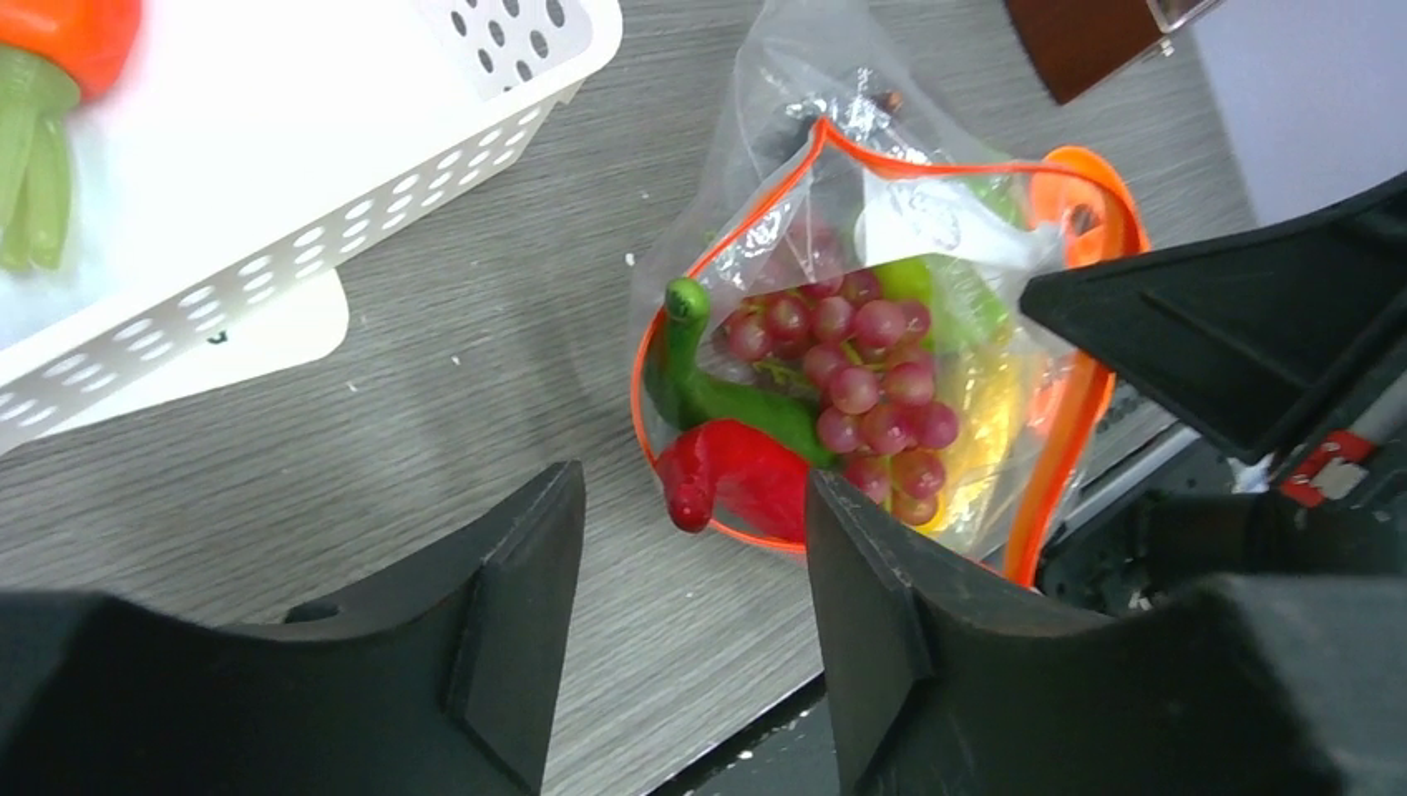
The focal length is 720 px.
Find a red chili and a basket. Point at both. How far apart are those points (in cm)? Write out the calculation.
Red chili: at (725, 468), depth: about 18.2 cm
Basket: at (306, 116), depth: about 23.8 cm
Offset in the image plane: about 17.8 cm
Depth offset = 23.8 - 18.2 = 5.6 cm
Distance = sqrt(offset in the image plane^2 + depth offset^2) = sqrt(17.8^2 + 5.6^2) = 18.7 cm
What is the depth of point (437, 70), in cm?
26.1
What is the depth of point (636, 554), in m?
0.274
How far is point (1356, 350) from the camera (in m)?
0.172
